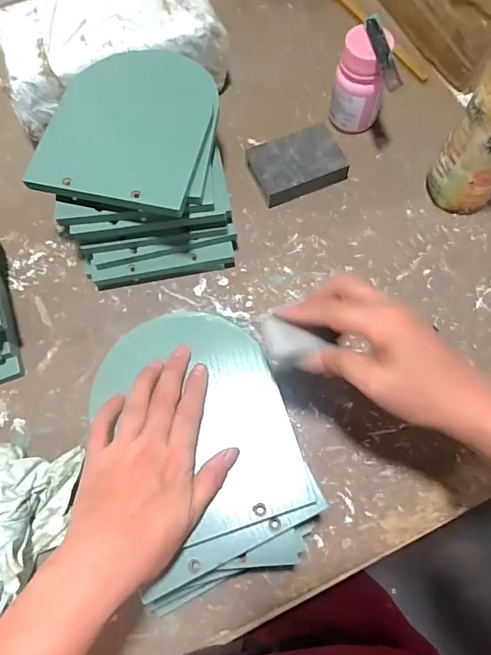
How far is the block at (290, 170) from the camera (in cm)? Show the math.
Edges: (254, 180), (339, 147)
Physical span ≈ 10.4 cm
Span in pixels = √((339 - 254)² + (180 - 147)²) = 91 px
Focal length ≈ 450 px
Depth = focal length × physical span / span in pixels = 450 × 10.4 / 91 = 51.4 cm
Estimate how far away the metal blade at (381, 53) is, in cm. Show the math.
Edges: (369, 16), (395, 90)
Physical span ≈ 7.9 cm
Span in pixels = √((395 - 369)² + (90 - 16)²) = 78 px
Depth = focal length × physical span / span in pixels = 450 × 7.9 / 78 = 45.6 cm
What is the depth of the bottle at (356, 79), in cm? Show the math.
Edges: (365, 25), (343, 132)
Physical span ≈ 12.2 cm
Span in pixels = √((365 - 343)² + (132 - 25)²) = 109 px
Depth = focal length × physical span / span in pixels = 450 × 12.2 / 109 = 50.4 cm
